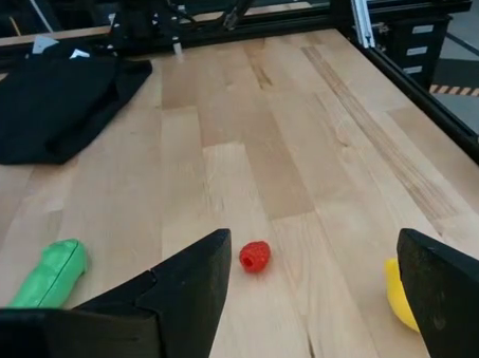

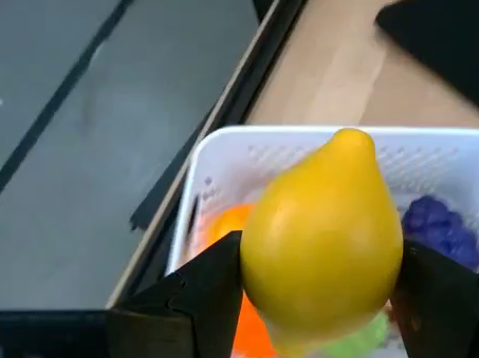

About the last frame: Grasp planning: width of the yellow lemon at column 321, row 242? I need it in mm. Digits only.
40
